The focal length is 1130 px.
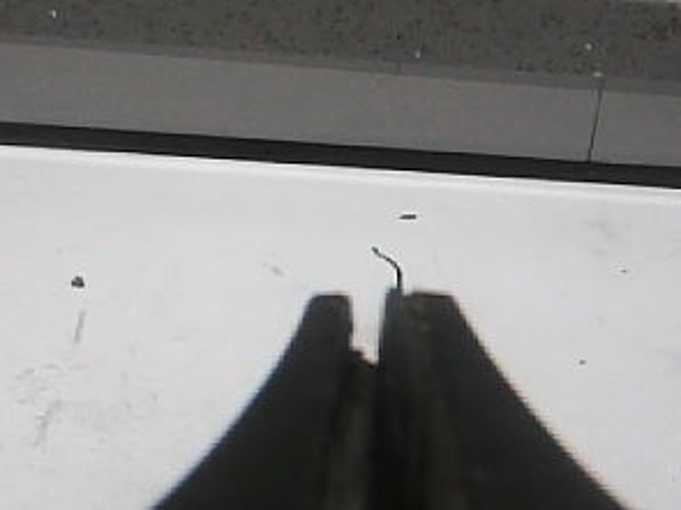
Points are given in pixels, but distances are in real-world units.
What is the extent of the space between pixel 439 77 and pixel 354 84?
0.132ft

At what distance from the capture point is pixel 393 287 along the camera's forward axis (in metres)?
0.453

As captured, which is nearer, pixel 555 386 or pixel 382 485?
pixel 382 485

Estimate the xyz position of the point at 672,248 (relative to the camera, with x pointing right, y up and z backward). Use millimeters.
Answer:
(146, 3, -496)

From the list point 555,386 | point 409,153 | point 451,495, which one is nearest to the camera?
point 451,495

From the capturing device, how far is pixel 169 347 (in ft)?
1.389

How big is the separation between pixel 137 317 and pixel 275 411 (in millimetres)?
351

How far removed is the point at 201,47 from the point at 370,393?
0.431 metres

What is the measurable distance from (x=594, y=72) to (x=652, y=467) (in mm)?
204

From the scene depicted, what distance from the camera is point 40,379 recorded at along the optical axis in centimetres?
40.6

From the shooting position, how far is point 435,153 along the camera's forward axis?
0.548m

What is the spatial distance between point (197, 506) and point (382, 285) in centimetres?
38.6

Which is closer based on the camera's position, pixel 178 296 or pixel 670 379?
pixel 670 379

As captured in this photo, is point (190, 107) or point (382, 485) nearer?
point (382, 485)

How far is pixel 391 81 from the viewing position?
1.719 ft

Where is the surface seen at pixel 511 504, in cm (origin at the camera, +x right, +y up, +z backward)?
(1.1, -1.6, -7.8)

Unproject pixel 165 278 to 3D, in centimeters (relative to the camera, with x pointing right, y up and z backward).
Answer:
(-7.0, -0.9, -46.0)

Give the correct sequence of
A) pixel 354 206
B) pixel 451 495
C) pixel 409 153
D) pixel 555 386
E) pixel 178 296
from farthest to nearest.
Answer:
pixel 409 153 > pixel 354 206 > pixel 178 296 > pixel 555 386 > pixel 451 495

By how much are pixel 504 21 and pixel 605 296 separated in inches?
5.22

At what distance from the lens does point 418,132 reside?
53.9 centimetres

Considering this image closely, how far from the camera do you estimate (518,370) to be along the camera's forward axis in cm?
42.0

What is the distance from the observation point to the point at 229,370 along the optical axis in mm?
414

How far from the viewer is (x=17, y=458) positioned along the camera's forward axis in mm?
373
